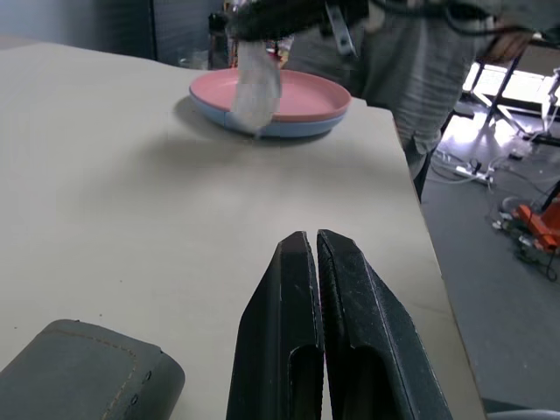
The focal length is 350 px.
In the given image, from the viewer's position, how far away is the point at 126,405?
0.112 meters

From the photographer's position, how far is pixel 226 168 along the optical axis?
1.011ft

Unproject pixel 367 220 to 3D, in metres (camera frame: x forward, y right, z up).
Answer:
(0.271, 0.068, -0.007)

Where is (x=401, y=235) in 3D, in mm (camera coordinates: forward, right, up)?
(261, 91, -18)

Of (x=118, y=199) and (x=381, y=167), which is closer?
(x=118, y=199)

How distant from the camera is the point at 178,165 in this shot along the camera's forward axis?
0.990 feet

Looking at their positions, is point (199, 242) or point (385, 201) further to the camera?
point (385, 201)

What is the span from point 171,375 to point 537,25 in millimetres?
359

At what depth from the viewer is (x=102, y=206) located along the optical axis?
24.3 cm

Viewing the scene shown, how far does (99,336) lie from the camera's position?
0.424 ft

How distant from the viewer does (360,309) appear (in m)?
0.064

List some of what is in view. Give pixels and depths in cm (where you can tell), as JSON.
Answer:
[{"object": "blue plate", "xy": [302, 129], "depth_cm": 37.2}, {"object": "pink plate", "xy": [294, 88]}]

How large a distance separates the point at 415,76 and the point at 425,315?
2.234ft

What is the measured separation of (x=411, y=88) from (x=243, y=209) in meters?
0.649

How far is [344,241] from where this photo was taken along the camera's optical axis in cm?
8.4

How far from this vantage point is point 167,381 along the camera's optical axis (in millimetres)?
124

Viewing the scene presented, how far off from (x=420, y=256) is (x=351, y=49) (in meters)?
0.160

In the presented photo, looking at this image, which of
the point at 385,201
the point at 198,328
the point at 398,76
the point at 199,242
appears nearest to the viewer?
the point at 198,328
